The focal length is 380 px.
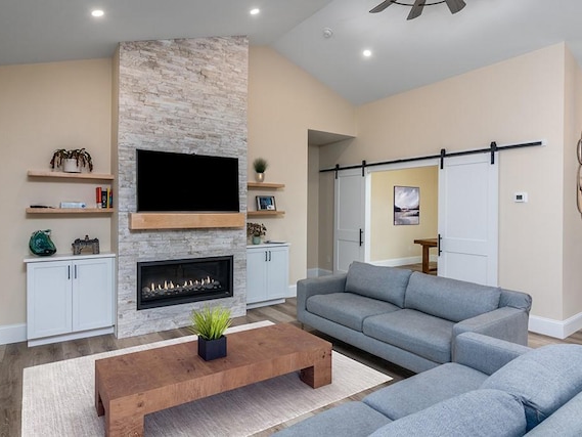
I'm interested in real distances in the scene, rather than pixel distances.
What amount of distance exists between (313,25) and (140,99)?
2524 mm

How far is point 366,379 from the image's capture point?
10.5 ft

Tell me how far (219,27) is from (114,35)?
3.98 ft

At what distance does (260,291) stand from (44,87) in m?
3.63

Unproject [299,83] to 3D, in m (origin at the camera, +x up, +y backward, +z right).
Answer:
(2.24, -6.30, 0.14)

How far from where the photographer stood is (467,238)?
17.0 ft

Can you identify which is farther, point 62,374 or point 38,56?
point 38,56

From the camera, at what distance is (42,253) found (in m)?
4.08

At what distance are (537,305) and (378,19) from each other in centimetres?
396

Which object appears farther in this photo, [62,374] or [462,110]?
[462,110]

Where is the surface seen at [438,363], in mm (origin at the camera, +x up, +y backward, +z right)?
(-1102, -2871, 1118)

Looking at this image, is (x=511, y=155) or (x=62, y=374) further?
(x=511, y=155)

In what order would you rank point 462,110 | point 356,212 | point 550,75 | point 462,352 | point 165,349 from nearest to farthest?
1. point 462,352
2. point 165,349
3. point 550,75
4. point 462,110
5. point 356,212

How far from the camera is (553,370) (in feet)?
4.88

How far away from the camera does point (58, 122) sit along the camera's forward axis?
4361 mm

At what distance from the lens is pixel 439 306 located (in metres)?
3.41

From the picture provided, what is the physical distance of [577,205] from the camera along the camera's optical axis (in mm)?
4543

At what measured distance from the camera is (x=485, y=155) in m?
4.97

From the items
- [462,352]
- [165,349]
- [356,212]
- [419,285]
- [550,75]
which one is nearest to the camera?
[462,352]

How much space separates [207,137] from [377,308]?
295 cm

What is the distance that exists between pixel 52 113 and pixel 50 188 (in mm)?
854

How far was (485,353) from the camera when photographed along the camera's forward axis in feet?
7.51

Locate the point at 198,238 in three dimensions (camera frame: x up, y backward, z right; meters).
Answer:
(-0.26, -4.82, -1.16)
